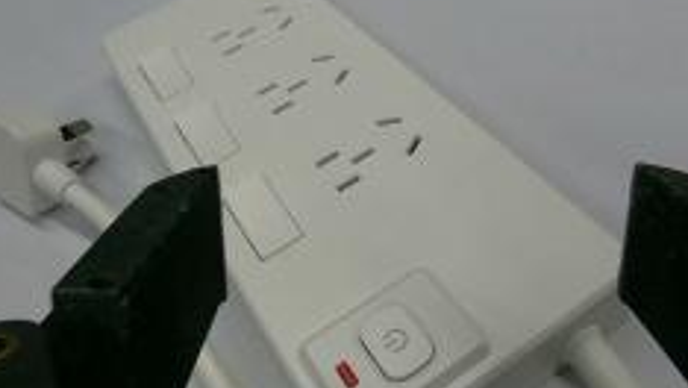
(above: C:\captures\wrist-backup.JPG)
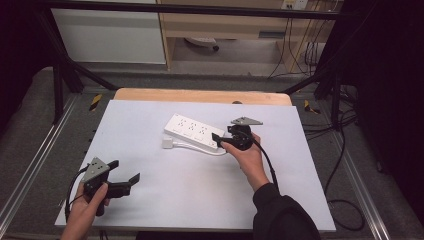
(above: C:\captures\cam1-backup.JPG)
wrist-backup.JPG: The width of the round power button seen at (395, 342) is 0.014 meters.
